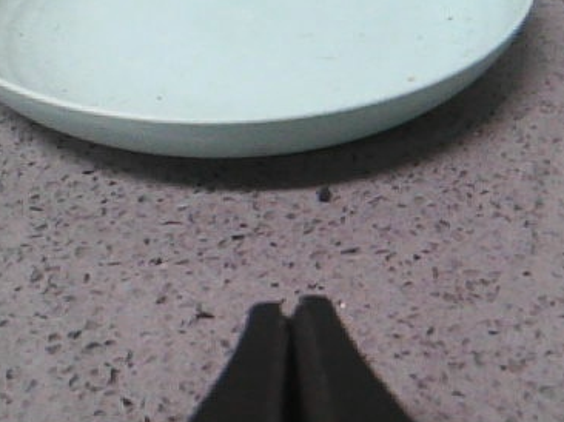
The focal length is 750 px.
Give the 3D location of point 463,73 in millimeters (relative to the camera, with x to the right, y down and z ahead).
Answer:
(49, -37, 199)

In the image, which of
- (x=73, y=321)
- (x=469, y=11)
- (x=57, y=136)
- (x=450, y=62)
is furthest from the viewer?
(x=469, y=11)

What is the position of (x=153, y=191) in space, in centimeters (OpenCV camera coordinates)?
(-3.5, -0.5, 20.6)

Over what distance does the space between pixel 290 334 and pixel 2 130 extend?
6.18 inches

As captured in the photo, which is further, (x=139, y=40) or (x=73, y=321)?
(x=139, y=40)

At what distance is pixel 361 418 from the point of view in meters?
0.08

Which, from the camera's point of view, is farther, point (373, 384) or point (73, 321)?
point (73, 321)

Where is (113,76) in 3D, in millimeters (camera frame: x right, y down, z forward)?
(-55, -44, 244)

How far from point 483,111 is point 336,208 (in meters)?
0.07

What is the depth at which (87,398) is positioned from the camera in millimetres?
158

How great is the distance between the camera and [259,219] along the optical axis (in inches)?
7.74

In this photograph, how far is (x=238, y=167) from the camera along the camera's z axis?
8.37 inches

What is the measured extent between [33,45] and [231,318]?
13.9cm

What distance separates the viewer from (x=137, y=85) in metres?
0.24

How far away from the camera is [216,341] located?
168 millimetres

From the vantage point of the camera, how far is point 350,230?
0.19m

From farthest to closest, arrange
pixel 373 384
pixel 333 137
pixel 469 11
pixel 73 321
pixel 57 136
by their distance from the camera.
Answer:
pixel 469 11 > pixel 57 136 > pixel 333 137 > pixel 73 321 > pixel 373 384

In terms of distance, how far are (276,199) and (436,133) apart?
0.182 ft

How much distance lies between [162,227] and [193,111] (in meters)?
0.05

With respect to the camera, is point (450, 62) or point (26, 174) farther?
point (450, 62)

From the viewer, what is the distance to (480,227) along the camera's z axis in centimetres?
19.3

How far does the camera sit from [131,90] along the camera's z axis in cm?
23.8

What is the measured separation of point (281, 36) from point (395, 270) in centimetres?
11.3
